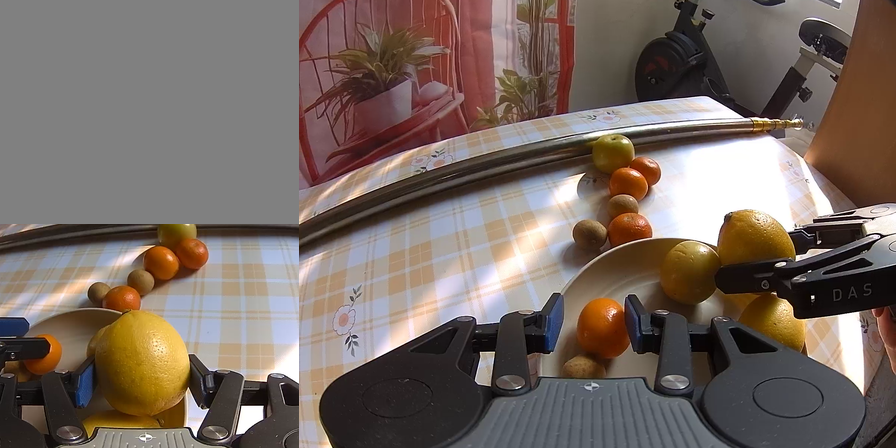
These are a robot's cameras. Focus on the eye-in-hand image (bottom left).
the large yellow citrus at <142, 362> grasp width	4.9 cm
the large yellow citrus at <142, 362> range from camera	11.0 cm
